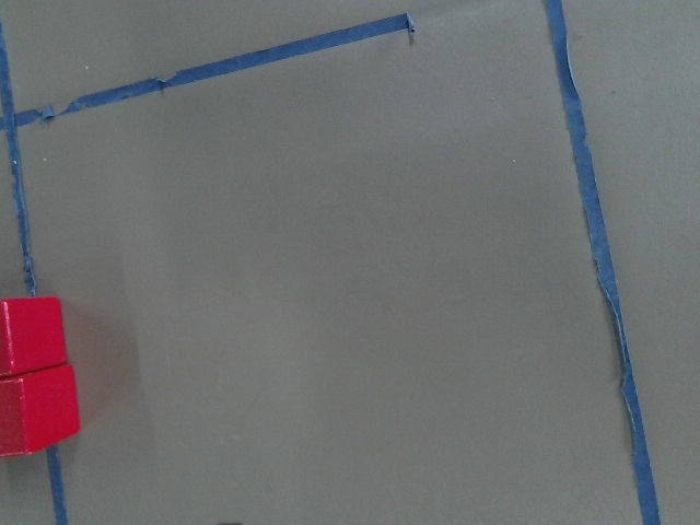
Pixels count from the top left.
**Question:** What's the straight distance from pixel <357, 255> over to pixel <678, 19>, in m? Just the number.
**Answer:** 0.247

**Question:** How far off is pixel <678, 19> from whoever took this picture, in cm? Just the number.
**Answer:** 30.9

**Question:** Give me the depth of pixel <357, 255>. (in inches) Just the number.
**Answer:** 13.3

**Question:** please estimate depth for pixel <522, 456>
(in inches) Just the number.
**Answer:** 12.5

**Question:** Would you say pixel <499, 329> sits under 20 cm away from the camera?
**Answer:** Nope.

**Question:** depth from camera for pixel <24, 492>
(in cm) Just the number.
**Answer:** 37.3

